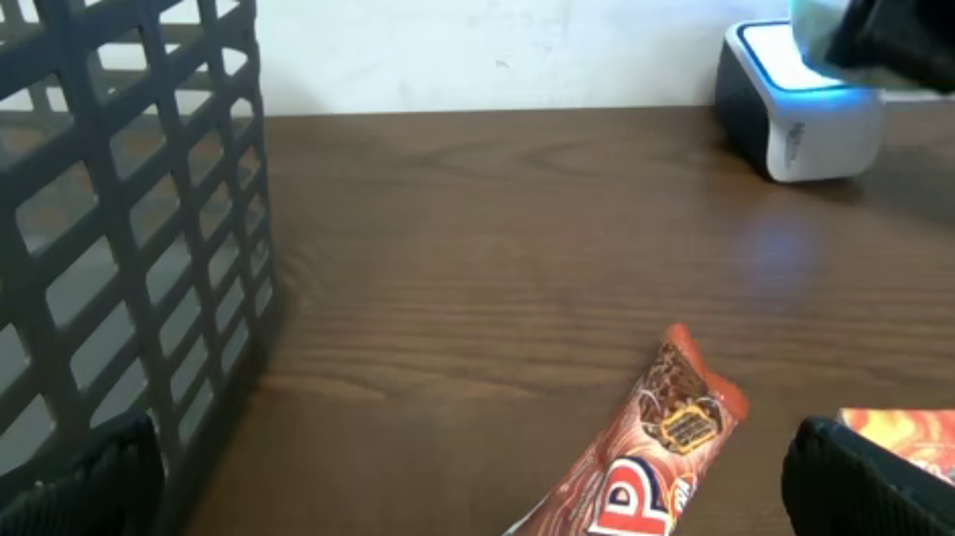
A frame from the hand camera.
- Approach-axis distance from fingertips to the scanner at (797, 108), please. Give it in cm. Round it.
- Roughly 37 centimeters
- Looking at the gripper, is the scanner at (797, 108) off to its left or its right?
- Right
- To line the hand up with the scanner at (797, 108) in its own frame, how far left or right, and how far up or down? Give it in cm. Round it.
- 23 centimeters to the right / 6 centimeters down
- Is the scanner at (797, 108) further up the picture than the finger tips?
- Yes
